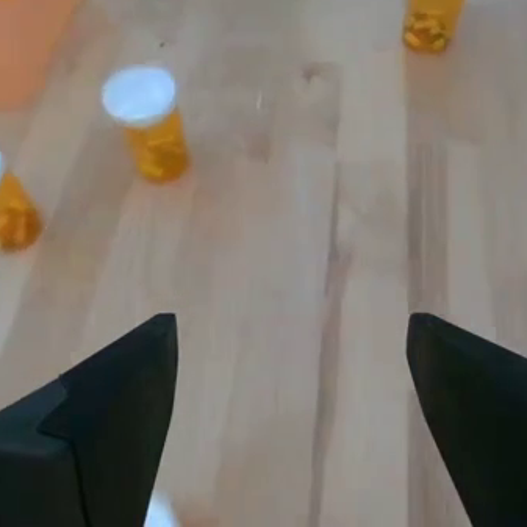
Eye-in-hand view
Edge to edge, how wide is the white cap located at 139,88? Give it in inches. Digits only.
1.8
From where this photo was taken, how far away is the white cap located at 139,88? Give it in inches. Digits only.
12.0
